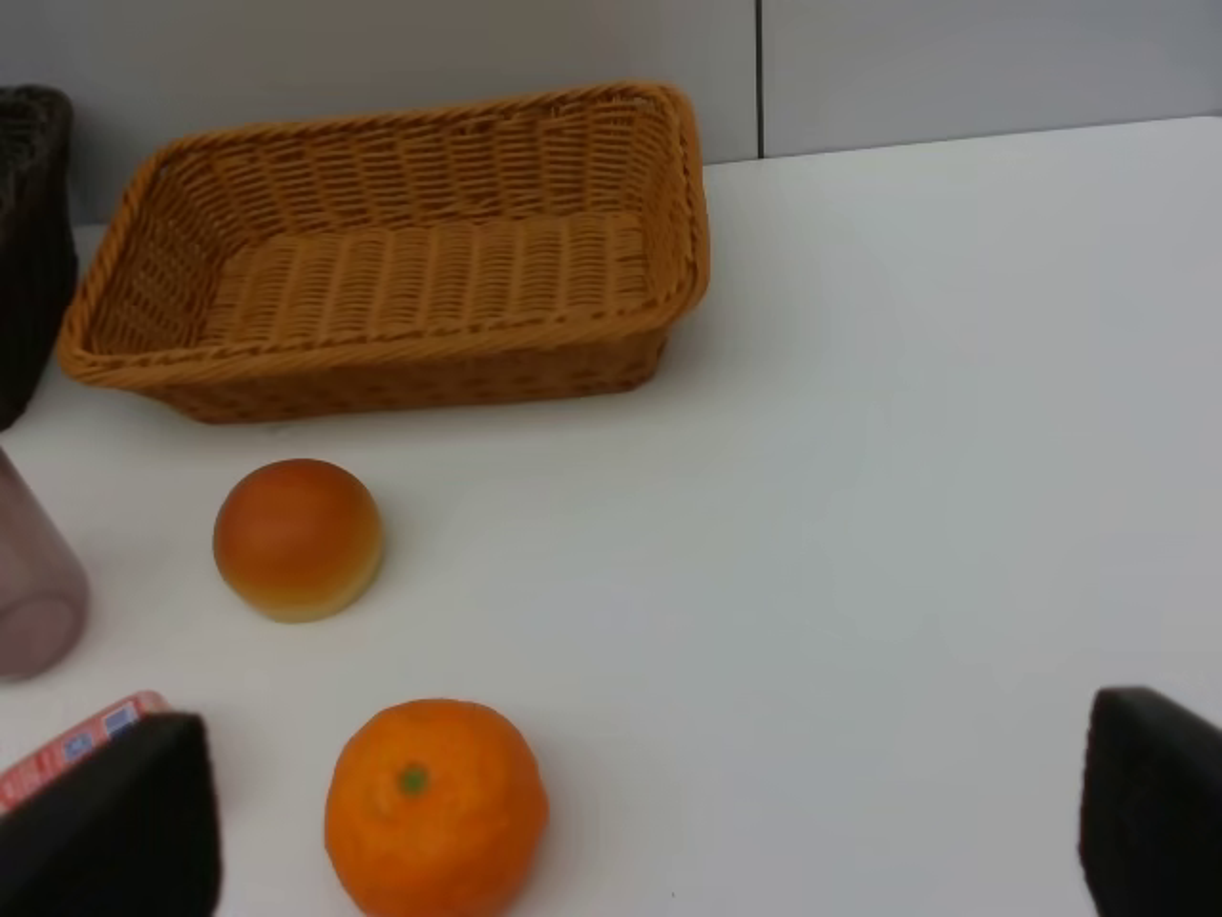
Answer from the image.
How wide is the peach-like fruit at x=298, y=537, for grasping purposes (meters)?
0.066
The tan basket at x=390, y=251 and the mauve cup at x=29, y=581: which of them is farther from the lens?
tan basket
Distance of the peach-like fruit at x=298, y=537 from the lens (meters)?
0.449
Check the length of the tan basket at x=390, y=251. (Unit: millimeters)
292
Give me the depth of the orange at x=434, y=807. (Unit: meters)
0.357
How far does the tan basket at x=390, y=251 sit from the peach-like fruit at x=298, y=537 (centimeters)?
23.9
